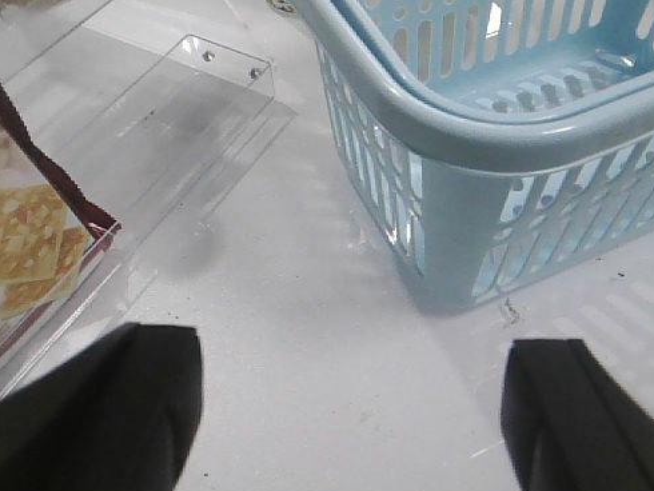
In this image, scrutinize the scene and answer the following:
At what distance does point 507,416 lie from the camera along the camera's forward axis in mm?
108

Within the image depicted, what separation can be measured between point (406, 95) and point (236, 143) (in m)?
0.269

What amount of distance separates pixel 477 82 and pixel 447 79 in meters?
0.027

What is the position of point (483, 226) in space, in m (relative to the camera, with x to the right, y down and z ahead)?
(0.074, -0.009, 0.305)

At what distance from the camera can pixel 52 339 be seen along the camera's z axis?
40.2 cm

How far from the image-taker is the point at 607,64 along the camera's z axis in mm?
506

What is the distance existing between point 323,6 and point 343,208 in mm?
189

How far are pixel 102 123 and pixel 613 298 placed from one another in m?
0.387

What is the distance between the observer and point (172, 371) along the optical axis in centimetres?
10.1

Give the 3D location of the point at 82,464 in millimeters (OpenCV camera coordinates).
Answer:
(-29, 26, 82)

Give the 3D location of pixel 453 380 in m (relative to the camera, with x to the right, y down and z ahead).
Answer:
(0.072, 0.077, 0.372)

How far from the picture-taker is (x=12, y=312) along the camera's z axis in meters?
0.378

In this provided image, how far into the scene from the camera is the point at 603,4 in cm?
48.8

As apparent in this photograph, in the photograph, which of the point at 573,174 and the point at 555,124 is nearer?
the point at 555,124

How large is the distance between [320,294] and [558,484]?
330 millimetres

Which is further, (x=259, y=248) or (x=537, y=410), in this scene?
(x=259, y=248)

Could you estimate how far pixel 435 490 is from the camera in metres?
0.338

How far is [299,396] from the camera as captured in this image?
0.372 meters

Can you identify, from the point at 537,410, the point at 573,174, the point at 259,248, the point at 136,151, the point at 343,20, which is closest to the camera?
the point at 537,410

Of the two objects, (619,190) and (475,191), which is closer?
(475,191)

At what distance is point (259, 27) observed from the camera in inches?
22.58

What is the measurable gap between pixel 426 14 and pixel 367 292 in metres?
0.189

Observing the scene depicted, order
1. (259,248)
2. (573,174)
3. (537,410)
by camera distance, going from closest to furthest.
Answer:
1. (537,410)
2. (573,174)
3. (259,248)
